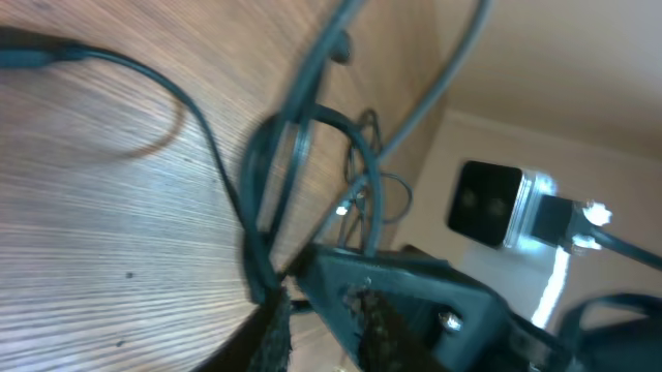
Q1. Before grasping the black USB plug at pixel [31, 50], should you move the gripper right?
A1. No

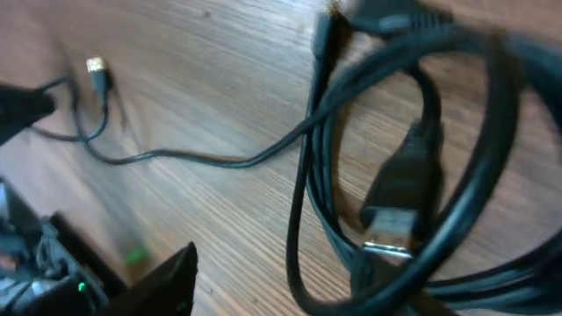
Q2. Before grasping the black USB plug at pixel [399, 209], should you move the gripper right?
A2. Yes

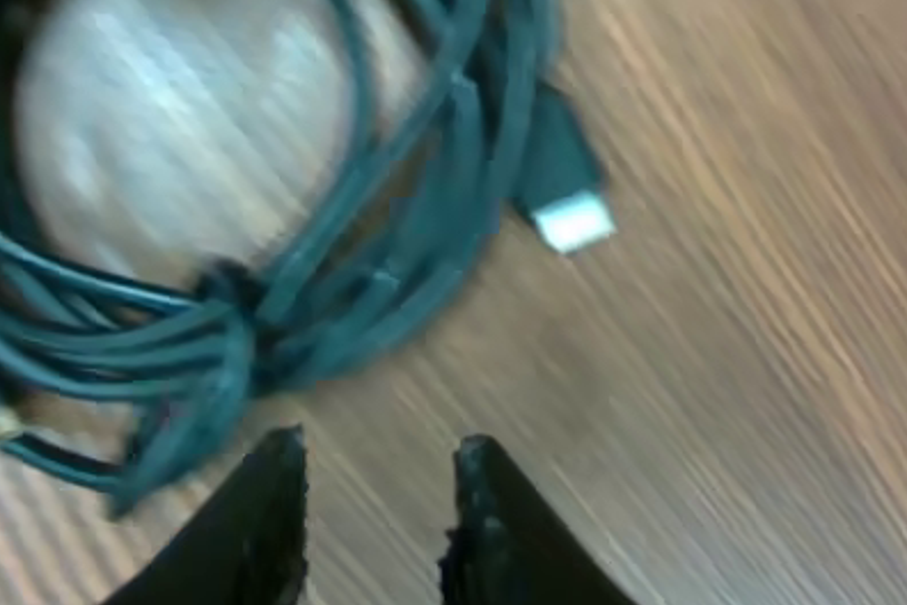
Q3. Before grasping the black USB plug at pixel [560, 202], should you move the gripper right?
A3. Yes

